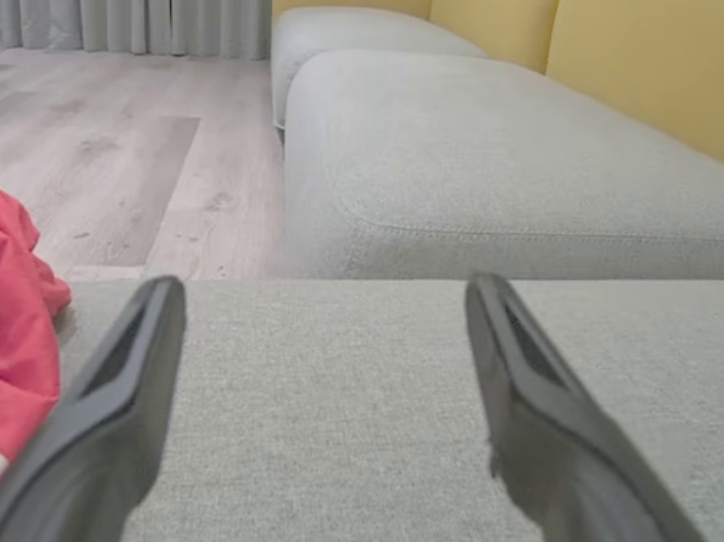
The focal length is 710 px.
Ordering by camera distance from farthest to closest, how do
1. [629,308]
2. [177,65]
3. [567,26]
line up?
1. [177,65]
2. [567,26]
3. [629,308]

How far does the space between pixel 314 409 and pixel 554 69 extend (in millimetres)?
1501

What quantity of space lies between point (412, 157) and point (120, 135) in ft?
5.10

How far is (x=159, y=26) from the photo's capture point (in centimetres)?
351.4

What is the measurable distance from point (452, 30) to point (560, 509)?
250.3 cm

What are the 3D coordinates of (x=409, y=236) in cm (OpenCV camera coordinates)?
(4.5, -3.4, 67.8)

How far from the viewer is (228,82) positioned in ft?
9.85

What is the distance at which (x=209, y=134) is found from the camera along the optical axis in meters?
2.18

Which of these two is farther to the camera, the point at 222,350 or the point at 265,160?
the point at 265,160

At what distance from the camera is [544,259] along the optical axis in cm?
69.0

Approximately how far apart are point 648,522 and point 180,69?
338.5 cm

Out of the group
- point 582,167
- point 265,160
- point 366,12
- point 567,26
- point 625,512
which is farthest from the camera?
point 366,12

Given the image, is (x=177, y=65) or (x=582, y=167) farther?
(x=177, y=65)

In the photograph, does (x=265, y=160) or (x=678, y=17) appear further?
(x=265, y=160)

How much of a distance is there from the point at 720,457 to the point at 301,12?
2.53 metres

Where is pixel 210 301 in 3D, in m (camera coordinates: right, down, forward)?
(-0.092, 0.018, 0.422)

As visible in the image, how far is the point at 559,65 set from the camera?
64.04 inches

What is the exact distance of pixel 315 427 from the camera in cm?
30.6

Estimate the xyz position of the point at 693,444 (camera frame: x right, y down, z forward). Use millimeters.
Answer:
(143, 75, 314)

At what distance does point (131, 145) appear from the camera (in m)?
2.00

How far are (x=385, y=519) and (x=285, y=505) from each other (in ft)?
0.12

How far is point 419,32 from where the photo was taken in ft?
6.88

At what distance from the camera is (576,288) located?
485 millimetres
